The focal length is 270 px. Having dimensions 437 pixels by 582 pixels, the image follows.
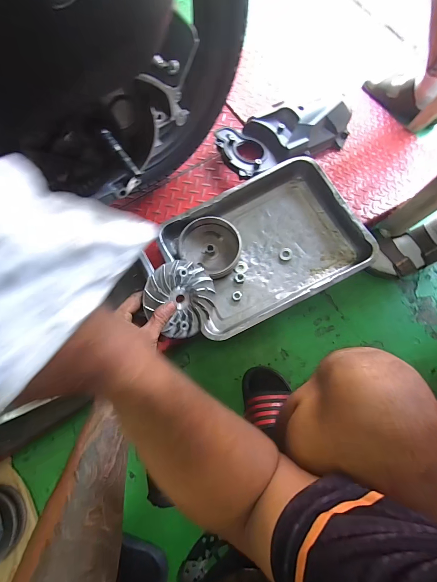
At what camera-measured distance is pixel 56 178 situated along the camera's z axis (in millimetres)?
416

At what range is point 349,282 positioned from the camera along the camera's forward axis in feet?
2.425

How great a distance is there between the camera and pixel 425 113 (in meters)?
0.809

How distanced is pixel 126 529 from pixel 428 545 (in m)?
0.627

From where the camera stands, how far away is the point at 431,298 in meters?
0.707

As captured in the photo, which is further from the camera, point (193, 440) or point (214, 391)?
point (214, 391)

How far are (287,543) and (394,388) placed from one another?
0.483 feet

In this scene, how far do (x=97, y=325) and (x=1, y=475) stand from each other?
742 millimetres

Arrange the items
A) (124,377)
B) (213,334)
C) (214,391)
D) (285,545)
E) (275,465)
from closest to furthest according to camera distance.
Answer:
(124,377)
(285,545)
(275,465)
(213,334)
(214,391)

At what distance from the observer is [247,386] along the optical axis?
644mm

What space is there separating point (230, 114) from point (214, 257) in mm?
430

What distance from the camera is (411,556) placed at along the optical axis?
0.532 ft

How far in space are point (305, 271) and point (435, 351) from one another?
1.327ft

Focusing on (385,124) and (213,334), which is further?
(385,124)

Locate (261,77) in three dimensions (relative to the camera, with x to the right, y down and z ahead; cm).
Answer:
(13.2, -65.3, 83.6)

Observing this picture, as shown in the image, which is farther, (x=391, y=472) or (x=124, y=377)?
(x=391, y=472)

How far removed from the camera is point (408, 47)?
1085 millimetres

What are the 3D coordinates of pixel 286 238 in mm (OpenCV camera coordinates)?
(154, -119, 618)

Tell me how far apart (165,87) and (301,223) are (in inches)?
15.07

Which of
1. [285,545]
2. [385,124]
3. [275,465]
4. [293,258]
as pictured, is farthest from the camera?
[385,124]

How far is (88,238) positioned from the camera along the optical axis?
126 millimetres

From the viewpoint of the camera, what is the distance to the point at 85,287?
12.4cm

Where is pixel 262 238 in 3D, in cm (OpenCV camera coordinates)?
(10.1, -11.9, 62.2)
